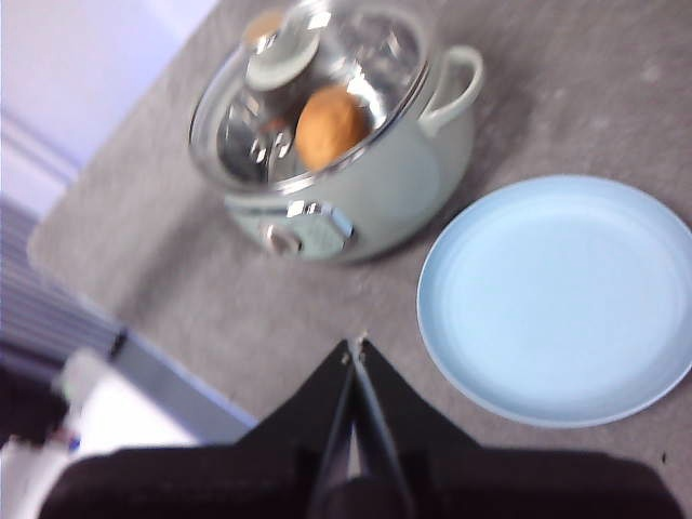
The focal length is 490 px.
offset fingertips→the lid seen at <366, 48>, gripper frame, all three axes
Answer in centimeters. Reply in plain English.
1 centimetre right, 9 centimetres up and 41 centimetres forward in the gripper frame.
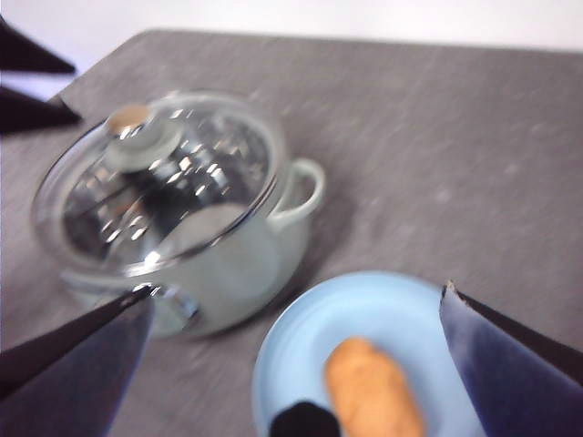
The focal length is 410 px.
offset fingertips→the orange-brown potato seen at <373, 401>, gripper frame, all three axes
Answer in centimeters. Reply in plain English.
5 centimetres right, 16 centimetres down and 11 centimetres forward in the gripper frame.
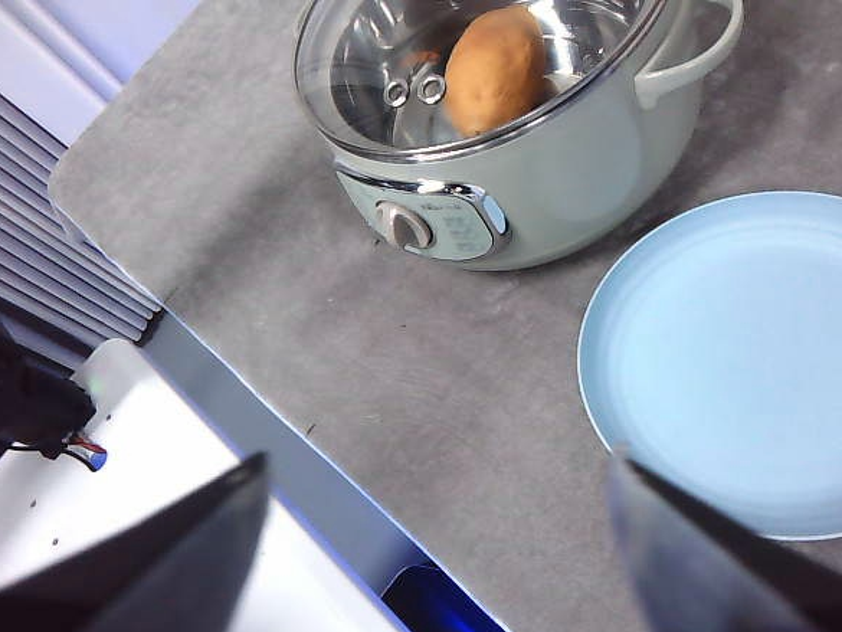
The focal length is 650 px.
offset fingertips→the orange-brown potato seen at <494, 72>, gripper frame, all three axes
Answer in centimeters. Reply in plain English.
3 centimetres right, 8 centimetres up and 32 centimetres forward in the gripper frame.
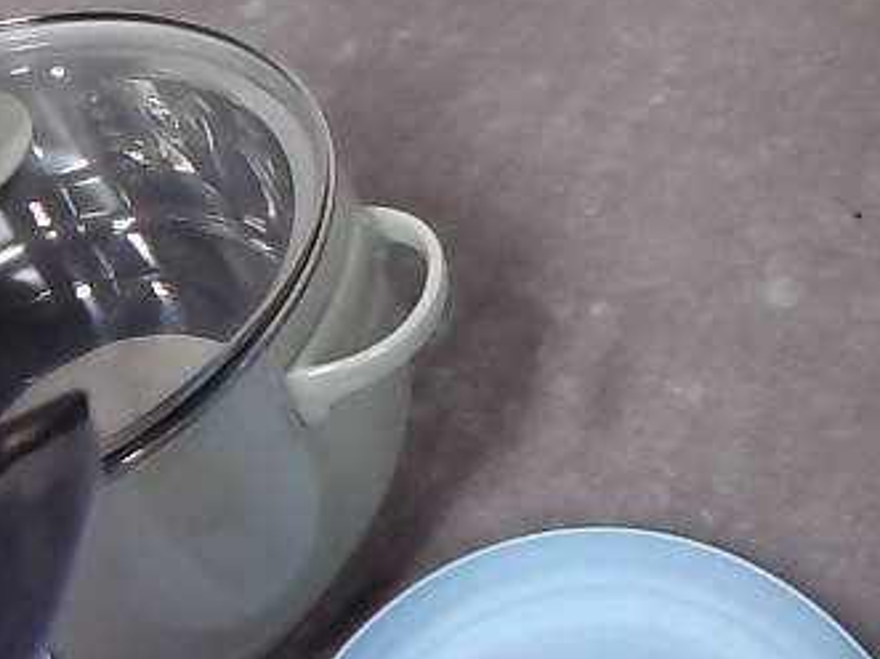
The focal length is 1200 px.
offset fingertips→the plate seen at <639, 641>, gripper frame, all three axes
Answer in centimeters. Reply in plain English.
4 centimetres right, 21 centimetres down and 20 centimetres forward in the gripper frame.
